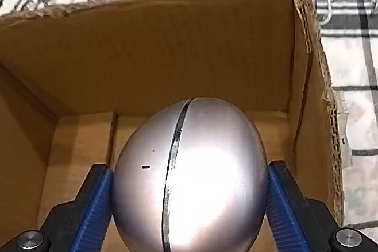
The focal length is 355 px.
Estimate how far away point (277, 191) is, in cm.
9.9
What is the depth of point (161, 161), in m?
0.106
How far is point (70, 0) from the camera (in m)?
0.440
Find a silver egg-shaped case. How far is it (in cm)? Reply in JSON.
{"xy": [190, 187], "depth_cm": 9.9}
